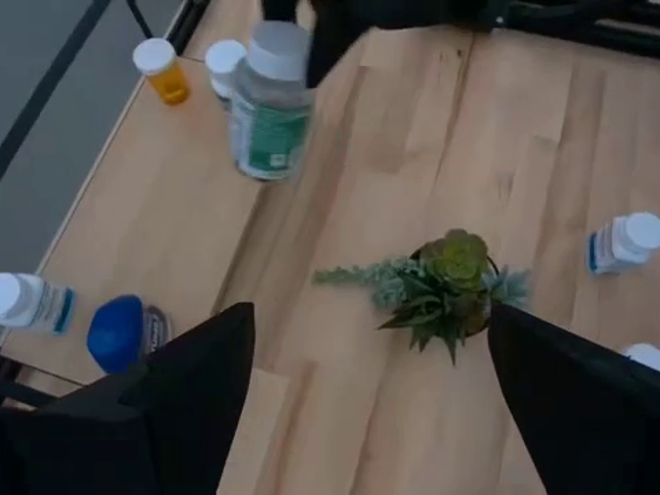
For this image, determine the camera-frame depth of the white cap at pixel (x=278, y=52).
around 30.1 centimetres
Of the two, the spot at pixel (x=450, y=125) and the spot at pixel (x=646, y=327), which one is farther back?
the spot at pixel (x=450, y=125)
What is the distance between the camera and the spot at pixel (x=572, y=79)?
around 59.3 centimetres
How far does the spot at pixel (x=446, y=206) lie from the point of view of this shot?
around 53.8 centimetres
